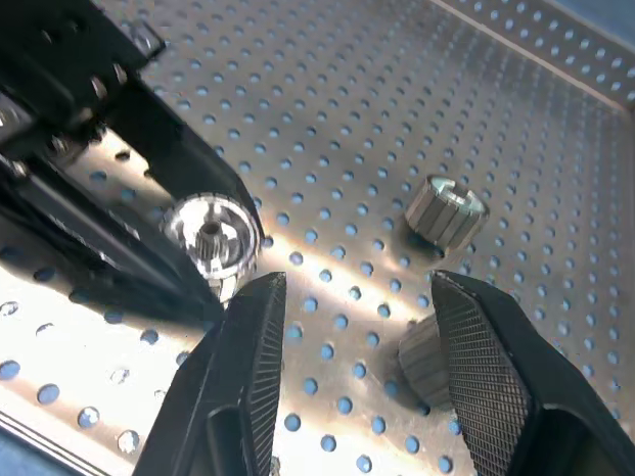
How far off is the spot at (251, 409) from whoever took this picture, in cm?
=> 6 centimeters
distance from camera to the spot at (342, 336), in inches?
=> 7 inches
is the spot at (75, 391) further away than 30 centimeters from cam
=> no
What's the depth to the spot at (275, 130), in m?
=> 0.25 meters
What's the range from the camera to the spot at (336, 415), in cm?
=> 17 centimeters
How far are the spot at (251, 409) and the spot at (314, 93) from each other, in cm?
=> 25 centimeters
